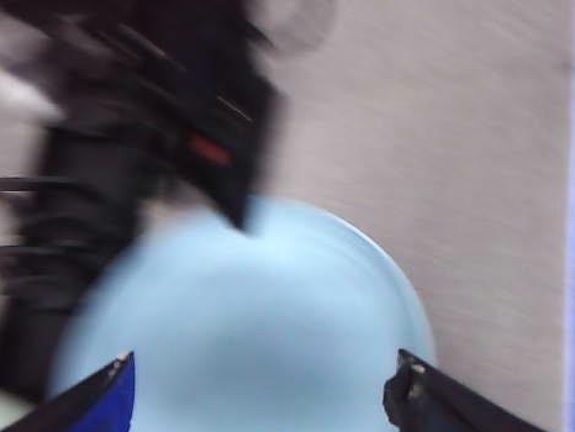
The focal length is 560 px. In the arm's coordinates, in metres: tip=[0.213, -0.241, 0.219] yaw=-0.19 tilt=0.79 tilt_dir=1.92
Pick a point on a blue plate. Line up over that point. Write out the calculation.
Blue plate: at (244, 379)
Going straight down, the gripper lands at: (447, 403)
Gap right in the image ≈ -0.106 m
Gap up in the image ≈ 0.015 m
Image right, in the arm's axes = (cos(yaw), sin(yaw)) = (cos(-0.19), sin(-0.19)) = (0.982, -0.189)
Image up, in the arm's axes = (-sin(yaw), cos(yaw)) = (0.189, 0.982)
Move = gap right * image right + gap up * image up = -0.106 * (0.982, -0.189) + 0.015 * (0.189, 0.982) = (-0.101, 0.035) m
Target = tip + move = (0.213, -0.241) + (-0.101, 0.035) = (0.112, -0.206) m
Distance to move = sqrt((-0.101)^2 + 0.035^2) = 0.107 m
Lined up to begin with (within 0.02 m)? 0.107 >= 0.02, so no
